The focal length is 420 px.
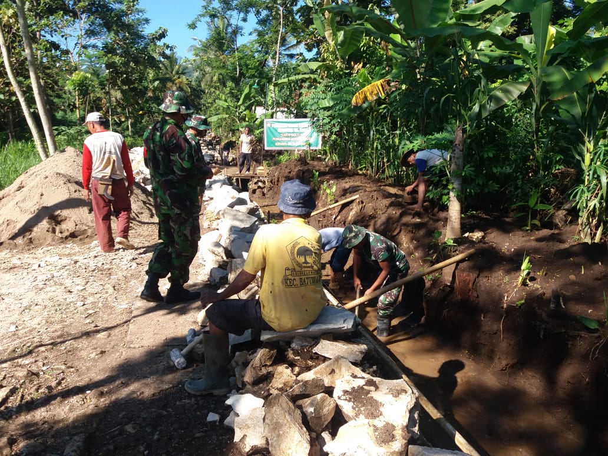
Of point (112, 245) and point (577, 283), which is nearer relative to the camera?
point (577, 283)

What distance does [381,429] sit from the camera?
77.3 inches

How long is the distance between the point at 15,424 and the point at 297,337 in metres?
1.72

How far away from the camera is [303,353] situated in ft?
8.76

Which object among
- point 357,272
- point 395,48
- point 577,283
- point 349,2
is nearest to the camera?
point 577,283

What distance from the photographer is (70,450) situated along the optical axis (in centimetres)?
219

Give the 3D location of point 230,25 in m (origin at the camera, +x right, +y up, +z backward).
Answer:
(-4.91, 13.58, -28.14)

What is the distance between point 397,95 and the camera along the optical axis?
6707mm

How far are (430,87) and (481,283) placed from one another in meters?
2.76

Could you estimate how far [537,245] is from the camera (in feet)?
14.2

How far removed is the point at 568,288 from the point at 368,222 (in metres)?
3.09

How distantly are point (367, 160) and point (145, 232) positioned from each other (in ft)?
15.3

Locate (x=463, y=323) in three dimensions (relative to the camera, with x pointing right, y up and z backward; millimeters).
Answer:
(1617, -968, -4250)

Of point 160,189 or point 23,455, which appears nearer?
point 23,455

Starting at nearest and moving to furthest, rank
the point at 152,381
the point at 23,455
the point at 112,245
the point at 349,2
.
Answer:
the point at 23,455 → the point at 152,381 → the point at 112,245 → the point at 349,2

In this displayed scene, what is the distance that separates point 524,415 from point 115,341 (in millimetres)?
3390

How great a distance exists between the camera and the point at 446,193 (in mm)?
5777

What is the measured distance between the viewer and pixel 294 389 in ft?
7.54

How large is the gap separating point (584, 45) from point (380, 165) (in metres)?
4.57

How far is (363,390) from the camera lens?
220 centimetres

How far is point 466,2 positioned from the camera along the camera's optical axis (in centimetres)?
1580

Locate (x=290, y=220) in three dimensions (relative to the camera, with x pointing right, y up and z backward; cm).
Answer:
(-8, 5, -252)

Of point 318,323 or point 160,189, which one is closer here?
point 318,323
